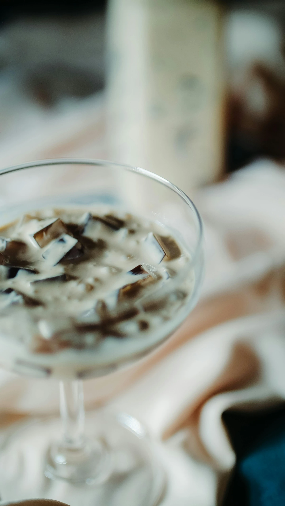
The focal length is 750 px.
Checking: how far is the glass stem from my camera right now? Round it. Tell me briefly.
About 0.30 metres.
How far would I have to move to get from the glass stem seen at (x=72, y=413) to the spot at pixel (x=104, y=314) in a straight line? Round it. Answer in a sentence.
It comes to 0.09 metres.
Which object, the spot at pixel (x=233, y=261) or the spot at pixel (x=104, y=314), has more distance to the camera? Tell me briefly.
The spot at pixel (x=233, y=261).
